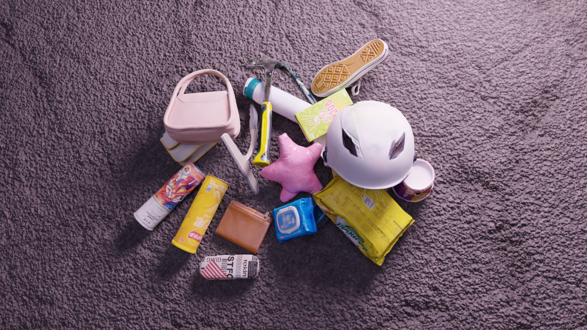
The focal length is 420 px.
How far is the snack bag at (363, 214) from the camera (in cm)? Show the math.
Opposite edges: (332, 179), (395, 243)
Physical size parallel to the image plane ≈ 22.8 cm
Size in the image = sqrt((395 - 332)^2 + (243 - 179)^2) = 90 px
Distance from the camera = focal length * physical size / size in the image = 420 * 22.8 / 90 = 106.4 cm
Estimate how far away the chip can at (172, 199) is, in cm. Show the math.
Opposite edges: (140, 224), (198, 167)
Physical size parallel to the image plane ≈ 22.8 cm
Size in the image = sqrt((198 - 140)^2 + (224 - 167)^2) = 81 px
Distance from the camera = focal length * physical size / size in the image = 420 * 22.8 / 81 = 118.2 cm
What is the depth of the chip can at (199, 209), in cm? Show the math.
Opposite edges: (217, 178), (182, 249)
Physical size parallel to the image plane ≈ 22.0 cm
Size in the image = sqrt((217 - 182)^2 + (249 - 178)^2) = 79 px
Distance from the camera = focal length * physical size / size in the image = 420 * 22.0 / 79 = 117.0 cm
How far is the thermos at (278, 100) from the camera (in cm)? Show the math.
Opposite edges: (245, 83), (302, 110)
Physical size parallel to the image plane ≈ 18.2 cm
Size in the image = sqrt((302 - 245)^2 + (110 - 83)^2) = 63 px
Distance from the camera = focal length * physical size / size in the image = 420 * 18.2 / 63 = 121.3 cm
